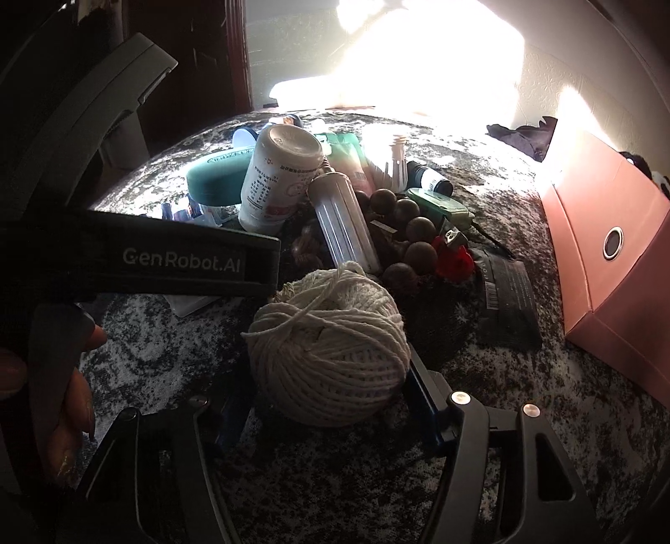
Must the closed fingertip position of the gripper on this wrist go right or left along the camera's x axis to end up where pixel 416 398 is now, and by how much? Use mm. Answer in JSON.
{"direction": "right", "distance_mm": 31}

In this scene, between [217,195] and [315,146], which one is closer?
[315,146]

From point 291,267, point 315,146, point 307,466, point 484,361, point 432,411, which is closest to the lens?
point 432,411

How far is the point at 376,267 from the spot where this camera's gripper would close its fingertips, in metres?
0.055

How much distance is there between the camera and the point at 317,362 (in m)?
0.083

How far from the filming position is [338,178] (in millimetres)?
154

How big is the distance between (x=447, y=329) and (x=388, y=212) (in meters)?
0.087

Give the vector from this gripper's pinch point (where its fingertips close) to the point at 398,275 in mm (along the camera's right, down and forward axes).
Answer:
(37, -41, 8)

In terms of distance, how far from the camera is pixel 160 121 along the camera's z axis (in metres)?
1.022

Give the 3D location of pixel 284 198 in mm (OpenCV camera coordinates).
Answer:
(-28, -54, 153)

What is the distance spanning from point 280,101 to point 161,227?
0.564 m

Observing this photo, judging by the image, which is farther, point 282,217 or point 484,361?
point 282,217

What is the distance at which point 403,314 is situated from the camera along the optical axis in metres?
0.143

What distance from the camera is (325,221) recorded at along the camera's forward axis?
156 millimetres

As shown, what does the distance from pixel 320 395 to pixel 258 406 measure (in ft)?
0.160

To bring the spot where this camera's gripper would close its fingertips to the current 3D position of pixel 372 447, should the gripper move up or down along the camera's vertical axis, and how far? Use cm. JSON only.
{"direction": "down", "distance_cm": 3.9}

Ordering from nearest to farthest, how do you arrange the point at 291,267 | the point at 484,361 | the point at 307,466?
the point at 307,466, the point at 484,361, the point at 291,267

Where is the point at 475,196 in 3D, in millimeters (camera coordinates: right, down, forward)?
(160, -95, 235)

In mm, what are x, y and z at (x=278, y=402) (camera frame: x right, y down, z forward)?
(-19, 44, 87)

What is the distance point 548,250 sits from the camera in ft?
0.596

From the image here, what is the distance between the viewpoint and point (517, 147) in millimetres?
388

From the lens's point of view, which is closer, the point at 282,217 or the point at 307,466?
the point at 307,466

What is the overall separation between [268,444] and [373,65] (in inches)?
30.95

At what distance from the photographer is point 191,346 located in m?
0.131

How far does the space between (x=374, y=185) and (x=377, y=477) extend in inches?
8.92

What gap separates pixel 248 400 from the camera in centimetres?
8.8

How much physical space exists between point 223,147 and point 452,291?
0.366 meters
